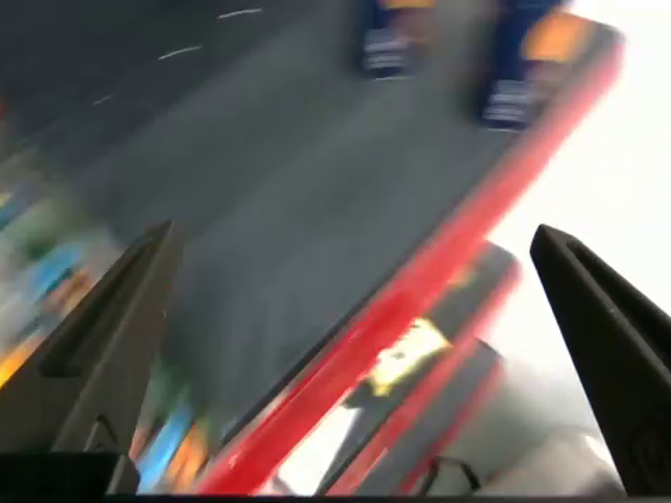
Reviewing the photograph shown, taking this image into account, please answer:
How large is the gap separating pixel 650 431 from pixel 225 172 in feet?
1.188

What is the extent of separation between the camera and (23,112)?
37.0cm

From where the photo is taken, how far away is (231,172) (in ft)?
1.291

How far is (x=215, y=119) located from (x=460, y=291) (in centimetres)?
50.4

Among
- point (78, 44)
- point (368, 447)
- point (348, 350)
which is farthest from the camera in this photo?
point (368, 447)

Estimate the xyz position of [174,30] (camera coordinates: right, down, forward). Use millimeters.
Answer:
(-151, -206, 423)

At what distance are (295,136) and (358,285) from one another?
0.542 ft

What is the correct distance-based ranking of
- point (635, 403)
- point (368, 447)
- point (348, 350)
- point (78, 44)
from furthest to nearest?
point (368, 447) > point (78, 44) > point (348, 350) > point (635, 403)

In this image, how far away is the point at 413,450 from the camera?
2.264 feet

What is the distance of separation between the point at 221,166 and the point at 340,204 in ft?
0.385

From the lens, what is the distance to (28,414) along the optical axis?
0.069 m

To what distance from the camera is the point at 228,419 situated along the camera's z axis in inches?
10.86

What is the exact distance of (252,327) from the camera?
309 mm

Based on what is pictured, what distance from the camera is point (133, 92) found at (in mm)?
425

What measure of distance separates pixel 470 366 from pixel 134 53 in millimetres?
646

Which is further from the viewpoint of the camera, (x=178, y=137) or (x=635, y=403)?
(x=178, y=137)

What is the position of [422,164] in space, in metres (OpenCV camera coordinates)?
(0.069, -0.070, 0.372)

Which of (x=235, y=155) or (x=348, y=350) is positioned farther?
(x=235, y=155)

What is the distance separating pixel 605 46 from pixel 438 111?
170 millimetres

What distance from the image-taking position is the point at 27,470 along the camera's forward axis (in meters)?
0.060

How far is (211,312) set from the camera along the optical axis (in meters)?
0.320

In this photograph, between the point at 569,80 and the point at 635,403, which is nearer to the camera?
the point at 635,403

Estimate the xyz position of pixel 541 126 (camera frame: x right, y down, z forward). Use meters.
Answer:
(0.168, -0.102, 0.379)
